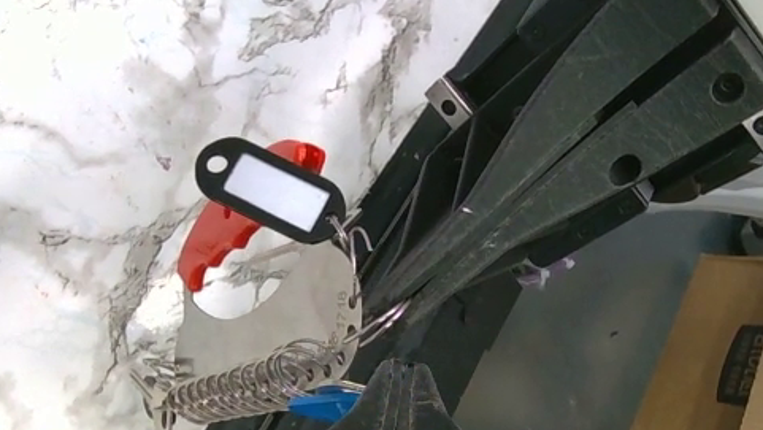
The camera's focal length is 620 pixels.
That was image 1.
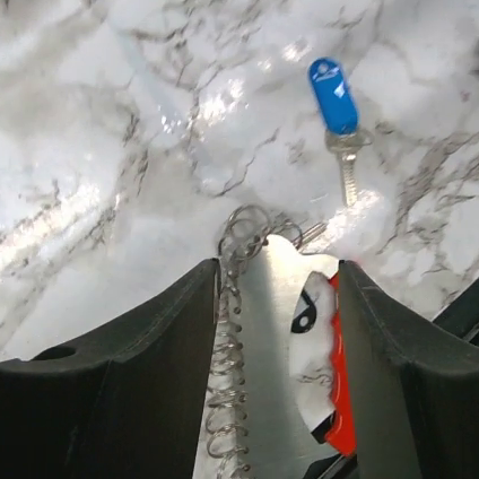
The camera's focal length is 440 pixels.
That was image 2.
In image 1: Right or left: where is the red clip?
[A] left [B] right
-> A
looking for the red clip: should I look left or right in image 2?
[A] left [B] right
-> B
